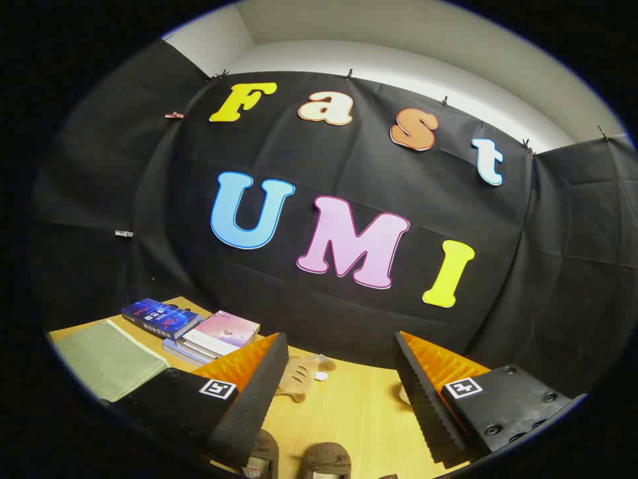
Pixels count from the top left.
For this image, determine the depth of the books at (226, 329). Reply in plain English.
Answer:
Estimated at 22.4 inches.
For this image, determine the depth of the surface at (423, 175). Reply in plain English.
Answer:
Estimated at 29.6 inches.
For this image, determine the depth of the surface at (399, 116). Reply in plain English.
Answer:
Estimated at 30.2 inches.
For this image, determine the depth of the wall at (339, 299). Reply in plain English.
Answer:
Estimated at 29.7 inches.
For this image, determine the depth of the surface at (210, 348). Reply in plain English.
Answer:
Estimated at 17.6 inches.
For this image, determine the depth of the surface at (204, 142). Reply in plain English.
Answer:
Estimated at 32.0 inches.
Work out how far the surface at (311, 155) is from the camera's viewpoint. Reply in plain English.
Answer:
Close to 30.4 inches.
Range to the surface at (426, 239)? Reply in plain English.
Answer:
Close to 29.2 inches.
